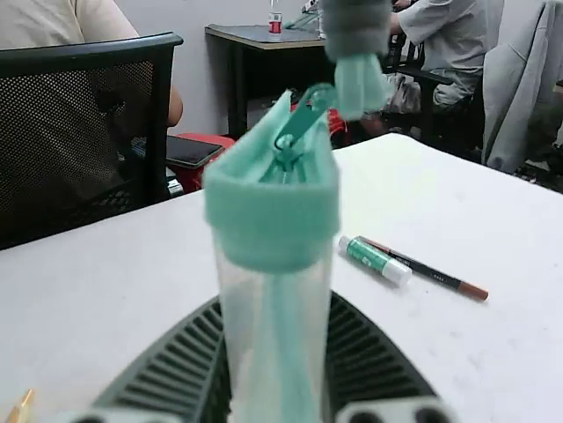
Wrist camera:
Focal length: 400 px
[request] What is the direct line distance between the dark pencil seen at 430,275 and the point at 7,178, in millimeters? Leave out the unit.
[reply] 554
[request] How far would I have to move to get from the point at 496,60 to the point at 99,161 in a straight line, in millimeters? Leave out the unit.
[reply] 1733
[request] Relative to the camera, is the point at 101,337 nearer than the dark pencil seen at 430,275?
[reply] yes
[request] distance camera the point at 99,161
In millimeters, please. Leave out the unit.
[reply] 629
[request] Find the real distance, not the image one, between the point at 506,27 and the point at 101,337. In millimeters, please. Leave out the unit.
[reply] 1927
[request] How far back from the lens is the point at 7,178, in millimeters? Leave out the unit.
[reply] 544
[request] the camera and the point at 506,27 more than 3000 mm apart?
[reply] no
